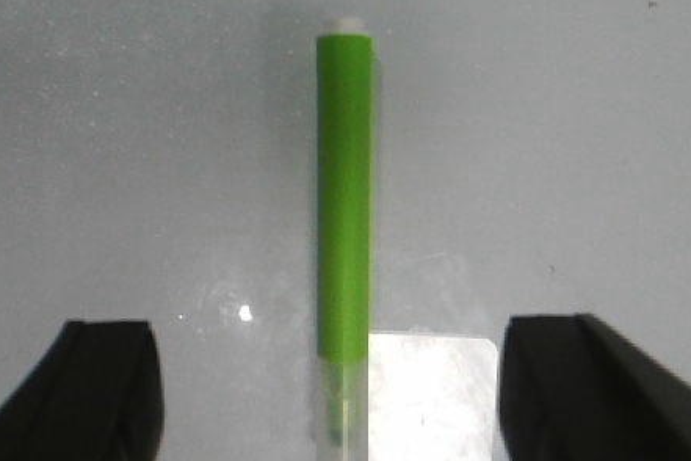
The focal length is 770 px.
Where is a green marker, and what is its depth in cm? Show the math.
Location: (343, 46)
Edge pixels: (318, 253), (369, 253)
Size in pixels = 369 - 318 = 51 px
Actual size: about 1.4 cm
Depth = focal length * actual size / size in pixels = 770 * 1.4 / 51 = 21.1 cm
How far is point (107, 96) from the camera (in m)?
0.225
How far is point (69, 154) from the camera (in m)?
0.226
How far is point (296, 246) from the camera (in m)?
0.230
